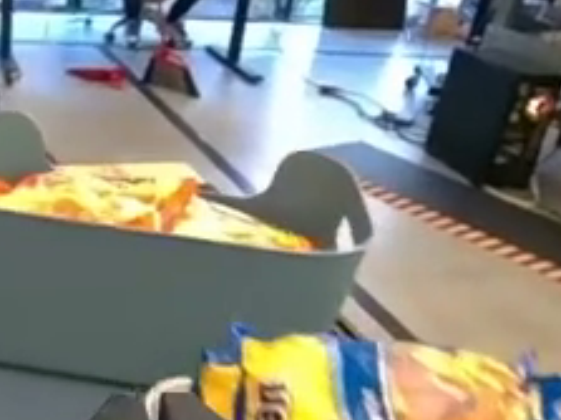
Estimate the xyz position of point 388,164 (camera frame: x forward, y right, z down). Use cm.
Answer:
(362.4, 42.2, -17.8)

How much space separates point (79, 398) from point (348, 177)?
0.23 metres

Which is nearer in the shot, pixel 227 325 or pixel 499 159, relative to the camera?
pixel 227 325

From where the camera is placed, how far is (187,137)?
11.481 ft

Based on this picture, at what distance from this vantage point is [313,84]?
15.147ft

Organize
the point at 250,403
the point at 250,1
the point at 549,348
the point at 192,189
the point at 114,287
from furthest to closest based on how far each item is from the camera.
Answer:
the point at 250,1 → the point at 549,348 → the point at 192,189 → the point at 114,287 → the point at 250,403

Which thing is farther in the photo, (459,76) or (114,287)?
(459,76)

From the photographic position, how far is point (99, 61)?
4.30 meters

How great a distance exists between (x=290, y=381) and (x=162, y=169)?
1.010 feet

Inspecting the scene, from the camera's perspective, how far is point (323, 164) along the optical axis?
599mm

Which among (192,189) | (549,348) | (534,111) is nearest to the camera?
(192,189)

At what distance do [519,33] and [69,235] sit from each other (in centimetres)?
351.3

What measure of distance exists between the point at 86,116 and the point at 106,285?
125.33 inches

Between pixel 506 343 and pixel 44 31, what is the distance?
316.5cm

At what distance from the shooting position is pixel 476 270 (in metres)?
2.78

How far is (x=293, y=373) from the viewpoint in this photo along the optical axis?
0.31 m

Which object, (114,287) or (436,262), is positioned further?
(436,262)

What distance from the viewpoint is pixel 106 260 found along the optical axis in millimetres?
447

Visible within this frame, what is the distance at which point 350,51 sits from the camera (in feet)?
16.42

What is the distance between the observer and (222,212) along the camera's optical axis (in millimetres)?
574

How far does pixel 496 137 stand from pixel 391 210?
1.982ft

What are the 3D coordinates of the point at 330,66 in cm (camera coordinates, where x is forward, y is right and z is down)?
(488.9, 24.9, -79.3)

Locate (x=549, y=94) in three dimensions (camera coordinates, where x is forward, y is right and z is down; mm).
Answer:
(3461, 981, -422)
